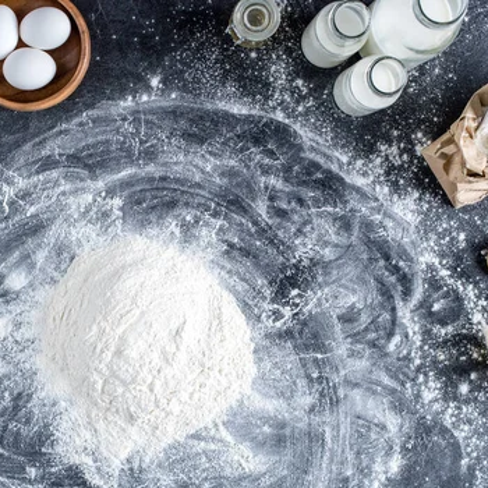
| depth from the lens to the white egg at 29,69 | 103.8 centimeters |
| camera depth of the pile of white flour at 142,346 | 101.7 centimeters |
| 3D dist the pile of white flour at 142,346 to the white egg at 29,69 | 31.1 centimeters |
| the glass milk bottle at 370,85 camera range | 104.8 centimeters |
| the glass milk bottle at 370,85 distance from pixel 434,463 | 42.4 centimeters |
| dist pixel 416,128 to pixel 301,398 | 32.6 centimeters |
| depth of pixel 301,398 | 111.0 centimeters |
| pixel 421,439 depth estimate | 111.6 centimeters |
